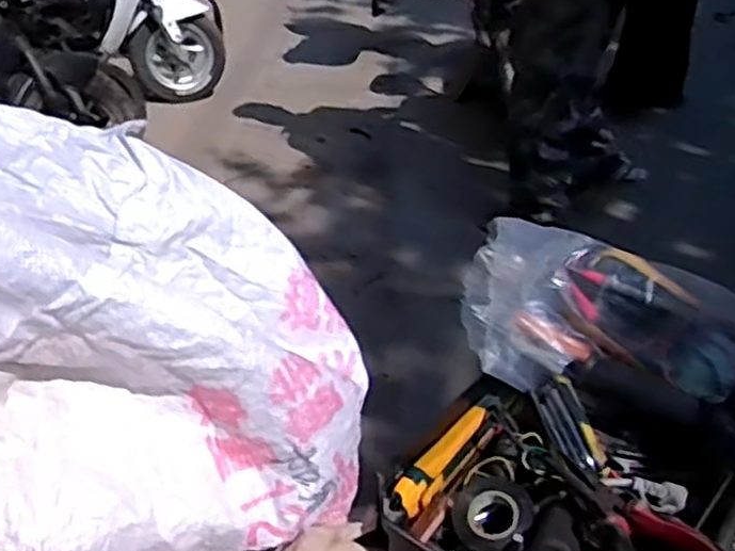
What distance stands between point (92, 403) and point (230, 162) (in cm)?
218.9

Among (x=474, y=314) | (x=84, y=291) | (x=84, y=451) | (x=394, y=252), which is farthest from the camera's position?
(x=394, y=252)

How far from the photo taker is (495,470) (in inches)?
25.36

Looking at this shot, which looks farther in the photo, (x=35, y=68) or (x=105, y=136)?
(x=35, y=68)

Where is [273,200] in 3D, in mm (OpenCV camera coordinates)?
(-294, -232, 2489)

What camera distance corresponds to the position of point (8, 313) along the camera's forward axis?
0.448 meters

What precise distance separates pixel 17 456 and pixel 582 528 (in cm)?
39.3

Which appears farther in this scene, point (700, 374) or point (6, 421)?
point (700, 374)

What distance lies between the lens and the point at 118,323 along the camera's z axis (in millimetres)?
464

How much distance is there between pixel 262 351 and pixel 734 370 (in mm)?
389

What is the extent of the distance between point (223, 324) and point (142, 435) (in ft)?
0.358

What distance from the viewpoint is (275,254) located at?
1.877 feet

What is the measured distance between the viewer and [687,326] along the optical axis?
2.162ft

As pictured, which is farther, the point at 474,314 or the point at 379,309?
the point at 379,309

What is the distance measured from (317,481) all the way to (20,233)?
0.254 meters

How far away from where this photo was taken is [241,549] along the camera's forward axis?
21.20 inches

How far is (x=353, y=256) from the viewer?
230.6cm

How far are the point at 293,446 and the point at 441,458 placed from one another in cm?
14.8

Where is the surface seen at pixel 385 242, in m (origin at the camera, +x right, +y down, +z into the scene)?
(0.054, -0.097, 2.341)

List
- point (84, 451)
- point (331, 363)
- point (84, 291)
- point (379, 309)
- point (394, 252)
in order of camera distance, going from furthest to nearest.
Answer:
1. point (394, 252)
2. point (379, 309)
3. point (331, 363)
4. point (84, 451)
5. point (84, 291)

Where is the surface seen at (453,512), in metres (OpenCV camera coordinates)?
(0.068, 0.187, 0.612)

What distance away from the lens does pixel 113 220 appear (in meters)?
0.506

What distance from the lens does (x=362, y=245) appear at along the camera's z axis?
233.5 cm
